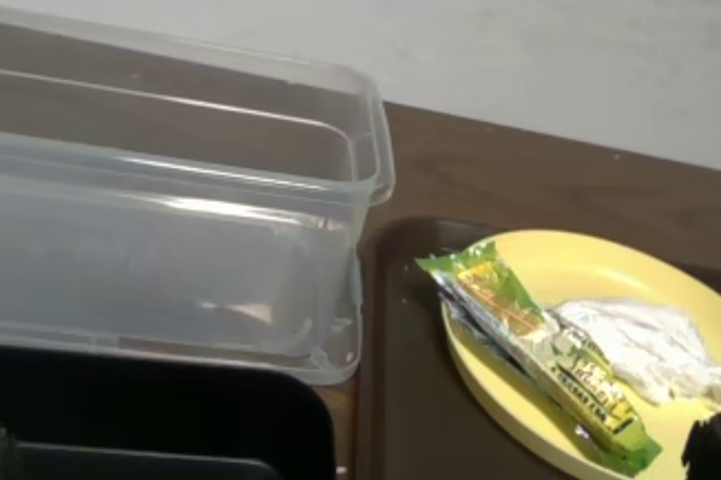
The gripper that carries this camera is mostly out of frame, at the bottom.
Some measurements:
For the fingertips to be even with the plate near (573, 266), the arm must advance 29.4 centimeters.
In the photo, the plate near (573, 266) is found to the right of the gripper.
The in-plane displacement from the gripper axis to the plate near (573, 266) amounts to 13.1 centimeters right and 14.8 centimeters down.
